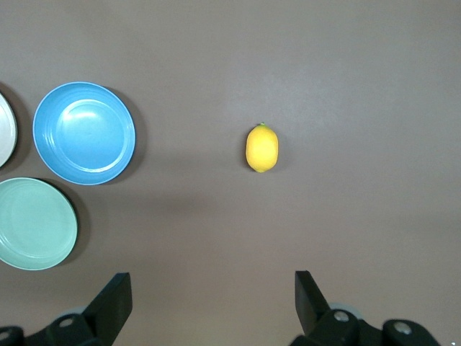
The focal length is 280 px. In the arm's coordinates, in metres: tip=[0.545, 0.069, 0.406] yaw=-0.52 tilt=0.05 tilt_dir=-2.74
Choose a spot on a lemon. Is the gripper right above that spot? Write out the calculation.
Lemon: at (261, 140)
Going straight down, the gripper lands at: (231, 172)
Gap right in the picture ≈ 0.057 m
Gap up in the picture ≈ 0.065 m
Picture right, in the arm's axes = (cos(yaw), sin(yaw)) = (cos(-0.52), sin(-0.52)) = (0.868, -0.497)
Picture up, in the arm's axes = (-sin(yaw), cos(yaw)) = (0.497, 0.868)
Move = gap right * picture right + gap up * picture up = 0.057 * (0.868, -0.497) + 0.065 * (0.497, 0.868) = (0.082, 0.028) m
Target = tip + move = (0.545, 0.069) + (0.082, 0.028) = (0.627, 0.097) m
Length of the move = sqrt(0.082^2 + 0.028^2) = 0.087 m
Lined up (within 0.02 m)? 0.087 >= 0.02, so no
